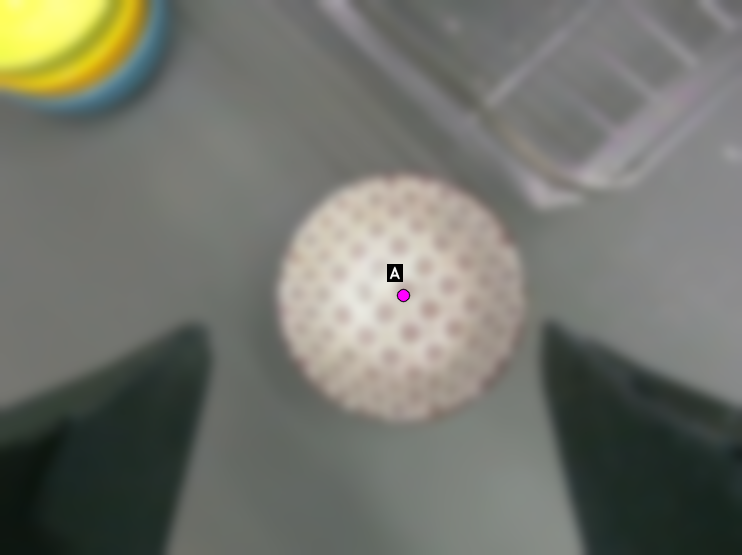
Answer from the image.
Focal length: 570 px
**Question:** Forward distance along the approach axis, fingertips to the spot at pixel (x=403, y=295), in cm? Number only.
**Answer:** 8.1

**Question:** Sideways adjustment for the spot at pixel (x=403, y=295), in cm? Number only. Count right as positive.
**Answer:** 1.5

